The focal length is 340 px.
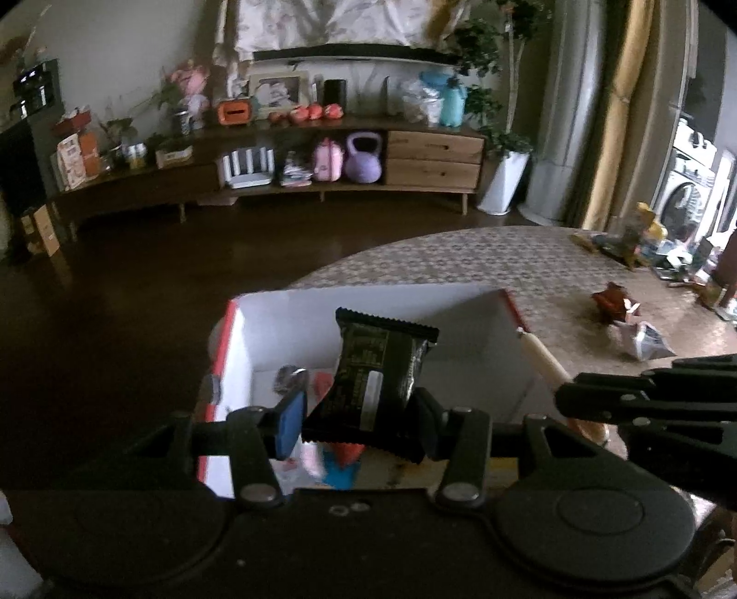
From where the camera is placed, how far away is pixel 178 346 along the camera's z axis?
1.056 m

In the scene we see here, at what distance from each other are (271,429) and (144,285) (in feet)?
4.942

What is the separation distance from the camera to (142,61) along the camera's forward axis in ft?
4.056

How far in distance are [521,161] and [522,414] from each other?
5.858 ft

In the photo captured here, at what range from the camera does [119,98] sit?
134.5 cm

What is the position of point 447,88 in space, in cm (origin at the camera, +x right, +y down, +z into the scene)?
(43.4, -114.8, 143.1)

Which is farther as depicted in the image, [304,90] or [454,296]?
[304,90]

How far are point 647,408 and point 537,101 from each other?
2.070 metres

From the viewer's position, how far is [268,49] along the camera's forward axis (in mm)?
1311

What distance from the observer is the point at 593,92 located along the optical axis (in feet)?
3.995

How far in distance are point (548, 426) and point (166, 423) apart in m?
0.111

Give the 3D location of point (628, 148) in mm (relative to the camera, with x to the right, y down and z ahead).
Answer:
(1441, -903, 1278)

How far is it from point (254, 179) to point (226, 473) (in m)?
1.702

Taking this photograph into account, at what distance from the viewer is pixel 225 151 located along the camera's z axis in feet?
5.080

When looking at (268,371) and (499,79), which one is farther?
(499,79)

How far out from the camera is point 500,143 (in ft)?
4.984

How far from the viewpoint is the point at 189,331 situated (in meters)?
1.110

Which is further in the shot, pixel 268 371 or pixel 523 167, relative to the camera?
pixel 523 167

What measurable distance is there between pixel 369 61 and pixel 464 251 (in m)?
1.553

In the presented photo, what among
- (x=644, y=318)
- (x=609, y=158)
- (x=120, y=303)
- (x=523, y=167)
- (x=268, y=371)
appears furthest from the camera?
(x=523, y=167)

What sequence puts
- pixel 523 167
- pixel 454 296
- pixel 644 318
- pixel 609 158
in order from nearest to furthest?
pixel 454 296 < pixel 644 318 < pixel 609 158 < pixel 523 167

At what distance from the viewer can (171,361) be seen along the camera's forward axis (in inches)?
39.69

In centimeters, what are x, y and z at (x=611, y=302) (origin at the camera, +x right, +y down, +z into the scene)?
(40.2, -1.9, 44.9)
